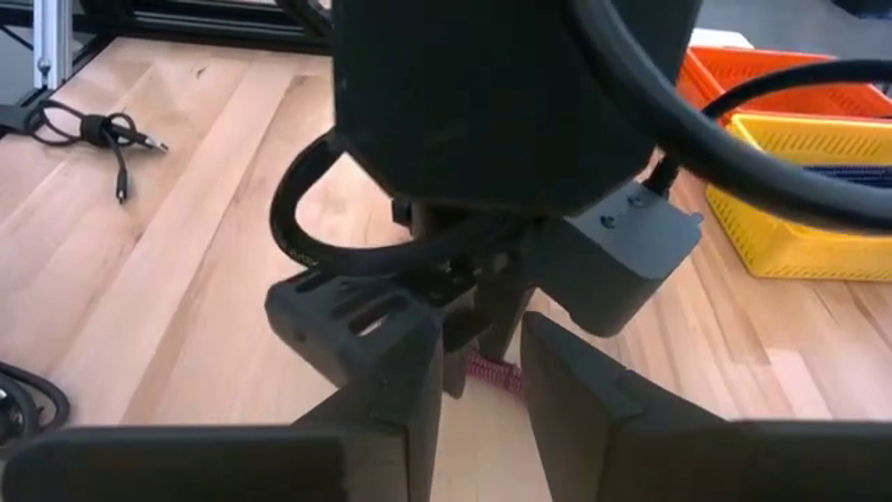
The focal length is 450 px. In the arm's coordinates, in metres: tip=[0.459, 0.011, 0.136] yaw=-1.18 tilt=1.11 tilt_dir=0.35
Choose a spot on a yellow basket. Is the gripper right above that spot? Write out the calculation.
Yellow basket: at (788, 250)
Going straight down, the gripper lands at: (438, 499)
Gap right in the picture ≈ 0.227 m
Gap up in the picture ≈ 0.141 m
Picture right, in the arm's axes = (cos(yaw), sin(yaw)) = (cos(-1.18), sin(-1.18)) = (0.381, -0.925)
Picture up, in the arm's axes = (-sin(yaw), cos(yaw)) = (0.925, 0.381)
Move = gap right × picture right + gap up × picture up = 0.227 × (0.381, -0.925) + 0.141 × (0.925, 0.381) = (0.217, -0.156) m
New position = tip + move = (0.459, 0.011) + (0.217, -0.156) = (0.676, -0.145) m
Length of the move = √(0.217² + (-0.156)²) = 0.267 m
Lined up (within 0.02 m)? 0.267 ≥ 0.02, so no
